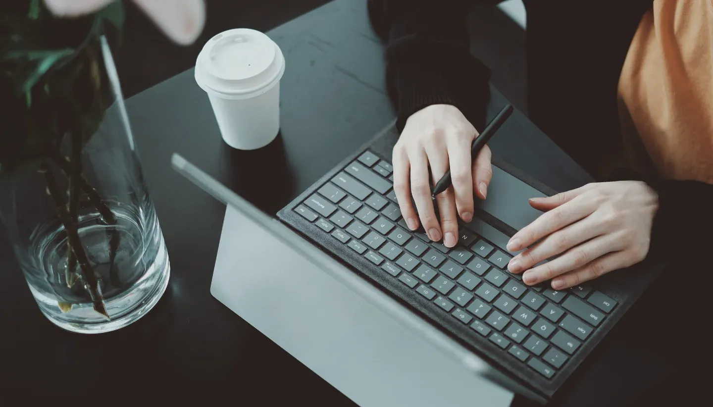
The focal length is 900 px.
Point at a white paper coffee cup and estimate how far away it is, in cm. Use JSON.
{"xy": [242, 85], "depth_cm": 75.3}
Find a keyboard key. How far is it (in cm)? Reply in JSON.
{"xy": [369, 178], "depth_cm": 78.8}
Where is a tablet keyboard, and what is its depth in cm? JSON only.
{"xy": [456, 271], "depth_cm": 72.1}
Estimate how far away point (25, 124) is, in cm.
56.3
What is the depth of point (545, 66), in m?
0.987
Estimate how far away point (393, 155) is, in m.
0.802
